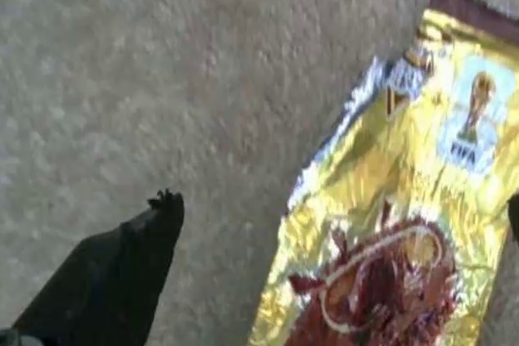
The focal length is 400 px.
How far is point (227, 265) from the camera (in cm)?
14.0
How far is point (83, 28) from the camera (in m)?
0.152
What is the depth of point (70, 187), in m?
0.142
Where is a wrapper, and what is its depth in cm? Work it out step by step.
Pixel: (394, 226)
Edges: (287, 211), (494, 273)
Span in pixels = √((494 − 287)² + (273 − 211)²) = 216 px
Real span ≈ 6.9 cm
Depth = focal length × real span / span in pixels = 400 × 6.9 / 216 = 12.8 cm
